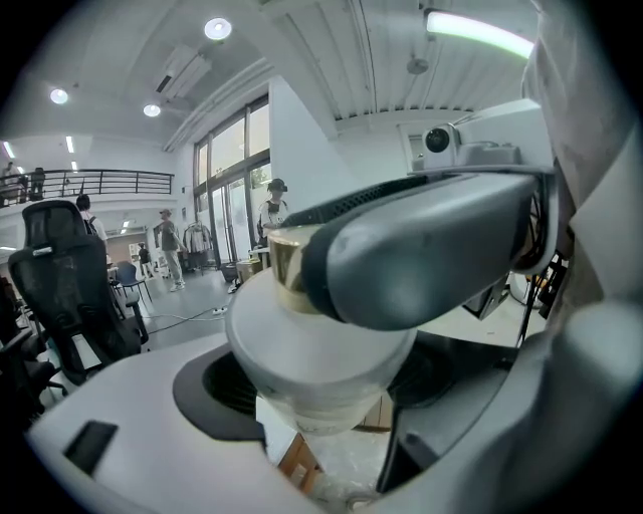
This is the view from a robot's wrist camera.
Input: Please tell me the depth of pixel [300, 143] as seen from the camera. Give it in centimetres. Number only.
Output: 232.1
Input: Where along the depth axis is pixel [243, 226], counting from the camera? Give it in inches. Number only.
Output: 137.6
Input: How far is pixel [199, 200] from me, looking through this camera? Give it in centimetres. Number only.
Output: 394.3
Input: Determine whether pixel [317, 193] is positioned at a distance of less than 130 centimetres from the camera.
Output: No
